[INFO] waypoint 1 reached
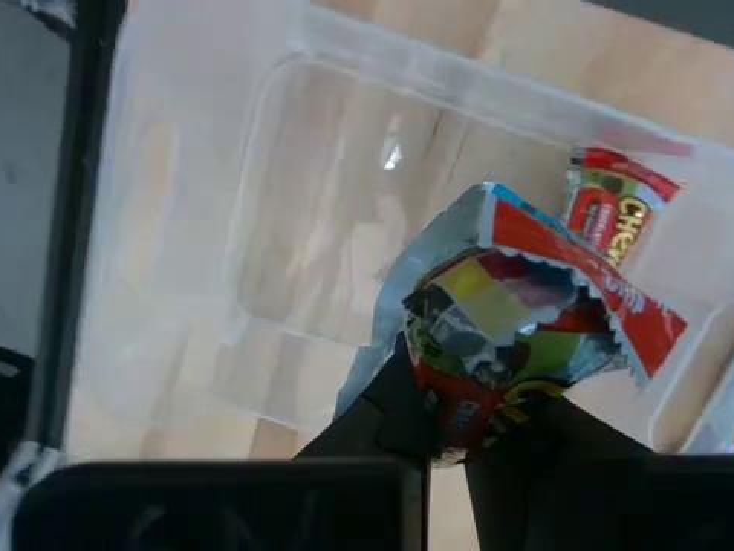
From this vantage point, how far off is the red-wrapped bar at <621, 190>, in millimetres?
173 millimeters
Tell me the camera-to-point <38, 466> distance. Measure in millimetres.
280 millimeters
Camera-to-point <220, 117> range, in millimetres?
214 millimeters
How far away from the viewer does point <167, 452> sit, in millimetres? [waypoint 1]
270 millimeters
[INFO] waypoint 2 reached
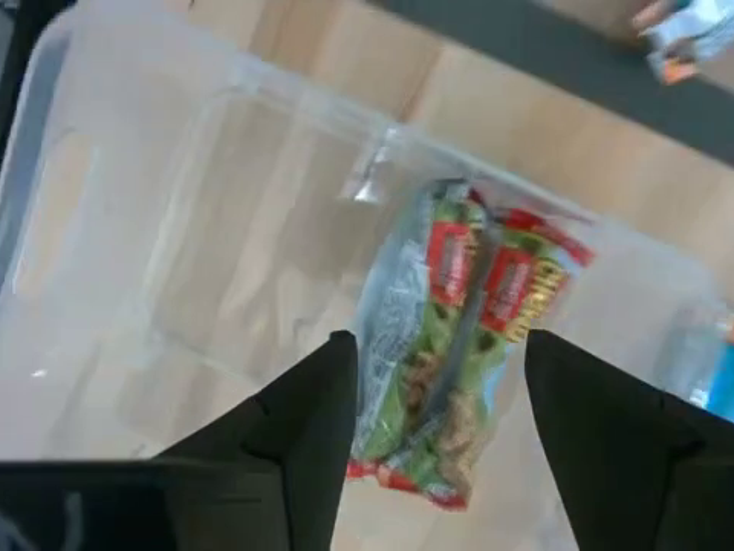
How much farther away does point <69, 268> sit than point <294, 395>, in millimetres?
156 millimeters
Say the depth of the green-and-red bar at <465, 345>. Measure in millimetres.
187 millimeters
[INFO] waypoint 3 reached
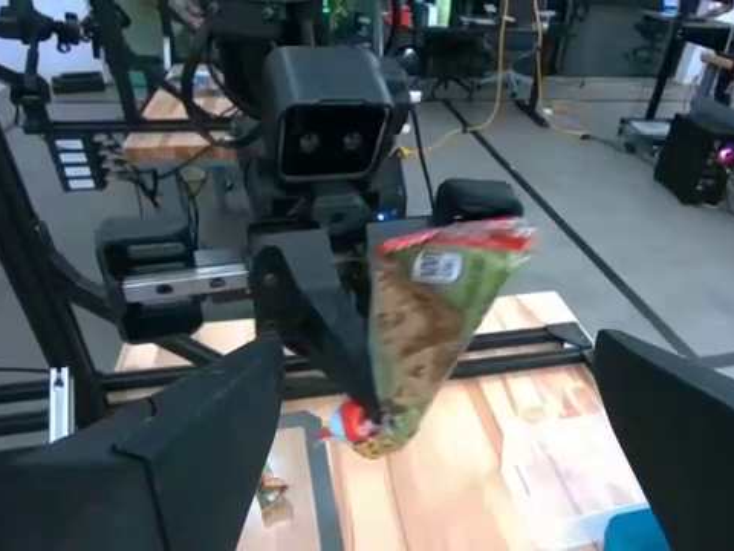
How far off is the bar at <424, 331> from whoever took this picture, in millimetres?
129 millimeters
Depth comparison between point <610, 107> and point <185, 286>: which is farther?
point <610, 107>
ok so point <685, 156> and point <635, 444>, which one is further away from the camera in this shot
point <685, 156>
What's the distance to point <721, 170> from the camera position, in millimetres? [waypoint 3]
3031 millimeters
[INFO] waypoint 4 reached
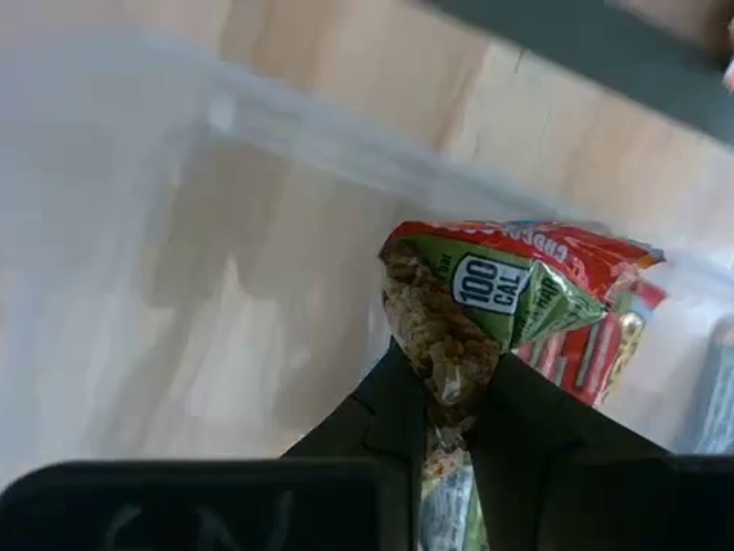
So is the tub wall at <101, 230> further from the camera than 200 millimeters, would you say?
no
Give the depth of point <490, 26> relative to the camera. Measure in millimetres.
146 millimeters
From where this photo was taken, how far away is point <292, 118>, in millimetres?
143 millimeters
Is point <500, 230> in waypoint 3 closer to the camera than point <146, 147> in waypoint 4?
yes
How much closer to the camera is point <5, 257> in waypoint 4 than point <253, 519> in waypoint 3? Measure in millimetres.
439 millimeters
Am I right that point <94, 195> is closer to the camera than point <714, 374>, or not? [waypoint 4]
yes
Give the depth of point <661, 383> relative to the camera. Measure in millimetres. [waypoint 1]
218 millimeters
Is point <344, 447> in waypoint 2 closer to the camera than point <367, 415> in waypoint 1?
no
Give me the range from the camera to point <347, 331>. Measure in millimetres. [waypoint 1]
234 millimeters
